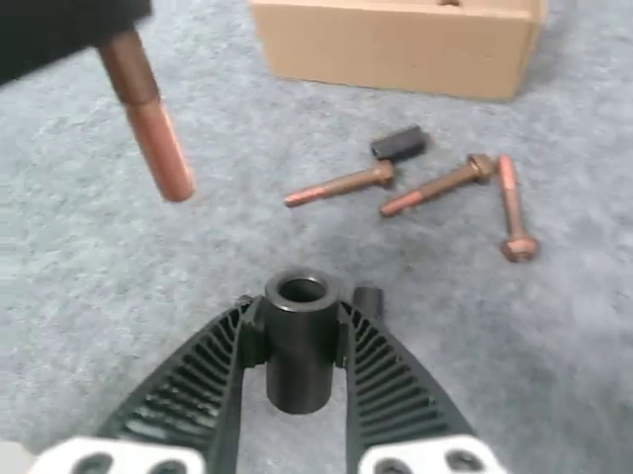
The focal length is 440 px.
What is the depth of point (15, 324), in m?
0.293
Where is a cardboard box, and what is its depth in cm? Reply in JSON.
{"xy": [469, 49], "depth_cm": 28.5}
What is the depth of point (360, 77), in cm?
33.2
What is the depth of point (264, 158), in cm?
32.7
